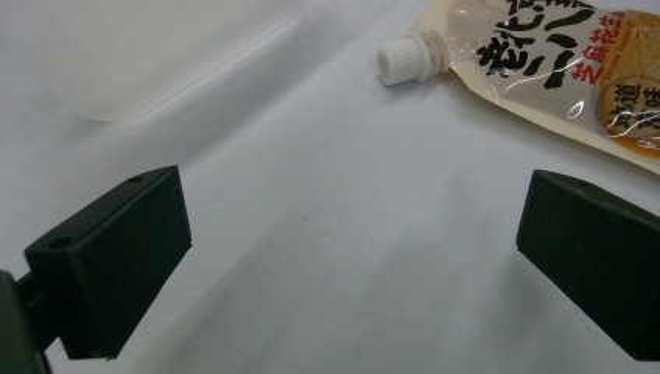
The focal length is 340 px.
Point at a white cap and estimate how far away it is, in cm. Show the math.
Location: (403, 56)
Endpoints: (378, 64), (430, 56)
Size in the image = sqrt((430 - 378)^2 + (64 - 56)^2) = 53 px
Physical size: about 2.2 cm
Depth = focal length * physical size / size in the image = 340 * 2.2 / 53 = 14.1 cm
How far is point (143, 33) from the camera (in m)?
0.132
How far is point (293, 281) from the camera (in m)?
0.115
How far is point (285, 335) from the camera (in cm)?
10.7
